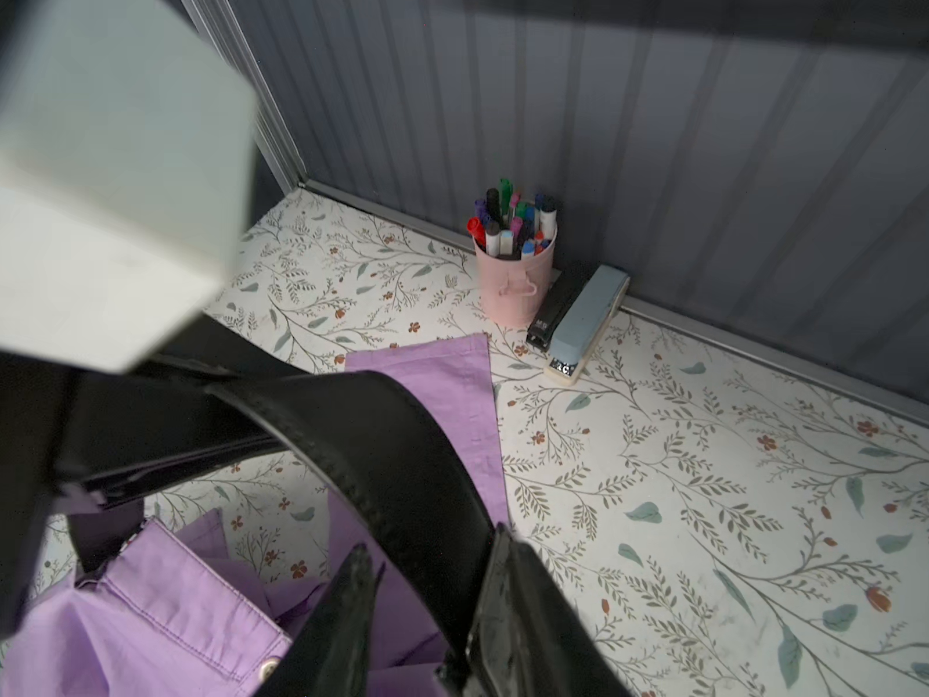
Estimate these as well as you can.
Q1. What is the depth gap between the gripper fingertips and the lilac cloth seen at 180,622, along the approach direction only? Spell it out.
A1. eight centimetres

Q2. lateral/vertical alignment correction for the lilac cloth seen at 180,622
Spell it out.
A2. seventeen centimetres to the left, then seventeen centimetres down

